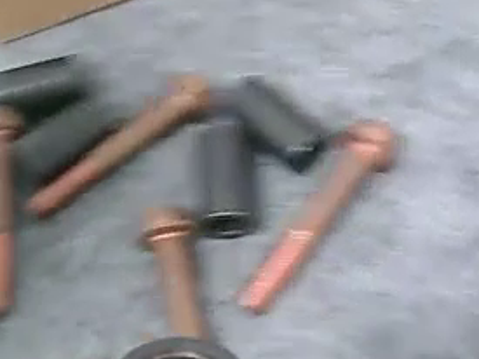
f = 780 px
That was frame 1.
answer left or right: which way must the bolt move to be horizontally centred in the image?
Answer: left
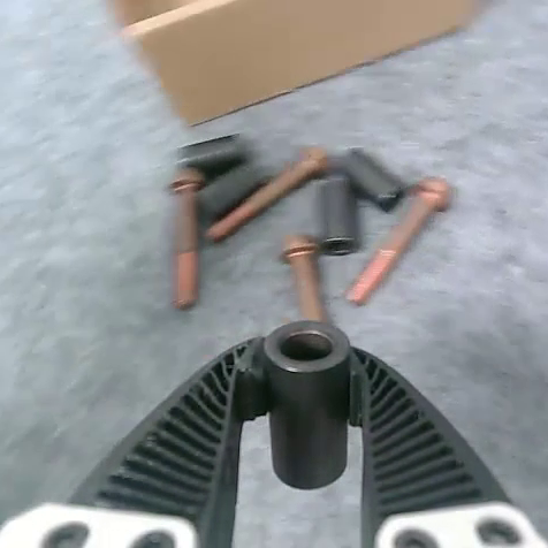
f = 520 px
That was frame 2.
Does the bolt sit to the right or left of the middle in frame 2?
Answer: right
